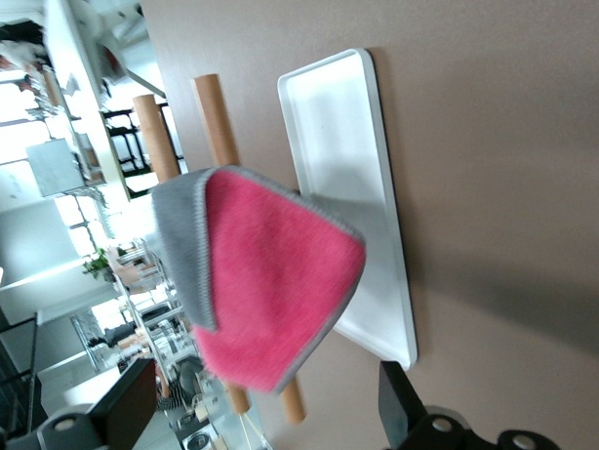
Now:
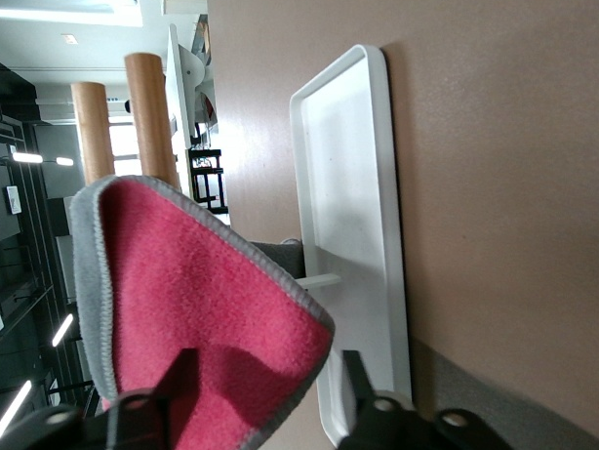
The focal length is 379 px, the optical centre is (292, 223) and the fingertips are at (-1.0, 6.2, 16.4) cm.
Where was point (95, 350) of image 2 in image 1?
[195, 295]
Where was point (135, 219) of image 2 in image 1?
[221, 196]
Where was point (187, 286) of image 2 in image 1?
[267, 236]
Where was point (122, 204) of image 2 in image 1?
[212, 187]
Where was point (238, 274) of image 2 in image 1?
[302, 221]
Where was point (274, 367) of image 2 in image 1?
[336, 275]
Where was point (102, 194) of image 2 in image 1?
[206, 184]
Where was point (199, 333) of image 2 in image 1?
[278, 265]
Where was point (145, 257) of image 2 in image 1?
[235, 221]
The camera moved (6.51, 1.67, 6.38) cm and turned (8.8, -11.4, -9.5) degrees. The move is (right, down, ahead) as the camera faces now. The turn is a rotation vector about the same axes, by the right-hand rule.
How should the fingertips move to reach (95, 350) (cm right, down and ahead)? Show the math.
In image 1: (195, 295)
Lens distortion: small
Corrected for the turn = (195, 295) rotated by (-8.8, 11.4, 9.5) degrees = (255, 343)
Disparity in x = 255 - 95 = 160 px
Pixels from centre = 255 - 292 = -37 px
Depth = (focal length · move right - pixels from centre · move ahead) / disparity = (379 · 6.51 - (-37) · 6.38) / 160 = (2467.29 - (-236.06)) / 160 = 2703.35 / 160 = 16.9 cm
Right of the camera = (x - centre x) · depth / focal length = (95 - 292) · 16.9 / 379 = -8.8 cm
Down from the camera = (y - centre y) · depth / focal length = (350 - 223) · 16.9 / 379 = 5.7 cm
From the fingertips = (right, down, depth) - fingertips = (-8.8, 5.7, 16.9) - (-1.0, 6.2, 16.4) = (-7.8, -0.5, 0.5) cm
Would the fingertips close on that exact spot? no
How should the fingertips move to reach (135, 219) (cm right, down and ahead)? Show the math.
In image 1: (221, 196)
Lens distortion: small
Corrected for the turn = (221, 196) rotated by (-8.8, 11.4, 9.5) degrees = (298, 249)
Disparity in x = 298 - 135 = 163 px
Pixels from centre = 298 - 292 = 6 px
Depth = (focal length · move right - pixels from centre · move ahead) / disparity = (379 · 6.51 - 6 · 6.38) / 163 = (2467.29 - 38.28) / 163 = 2429.01 / 163 = 14.9 cm
Right of the camera = (x - centre x) · depth / focal length = (135 - 292) · 14.9 / 379 = -6.2 cm
Down from the camera = (y - centre y) · depth / focal length = (219 - 223) · 14.9 / 379 = -0.2 cm
From the fingertips = (right, down, depth) - fingertips = (-6.2, -0.2, 14.9) - (-1.0, 6.2, 16.4) = (-5.2, -6.4, -1.5) cm
Would the fingertips close on that exact spot? no
